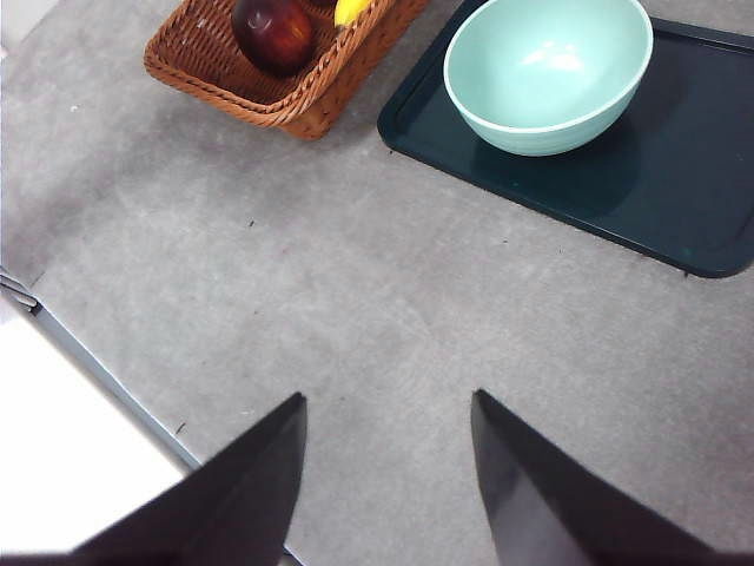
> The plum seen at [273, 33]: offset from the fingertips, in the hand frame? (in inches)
left by 3.5 inches; up by 4.0 inches; forward by 14.2 inches
